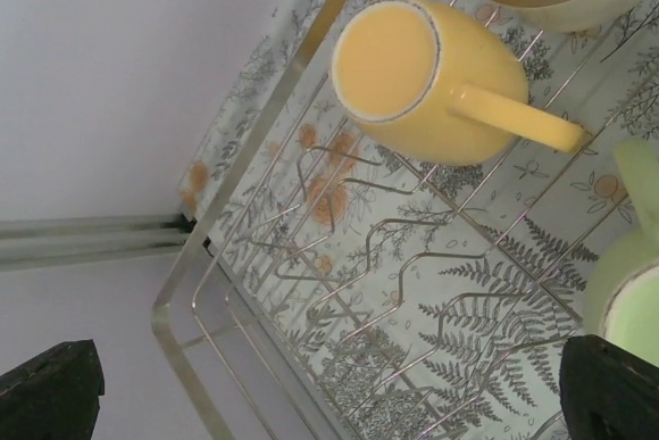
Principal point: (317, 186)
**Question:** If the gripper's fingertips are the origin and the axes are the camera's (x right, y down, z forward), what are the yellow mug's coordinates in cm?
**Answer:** 4.3, -8.1, 10.9

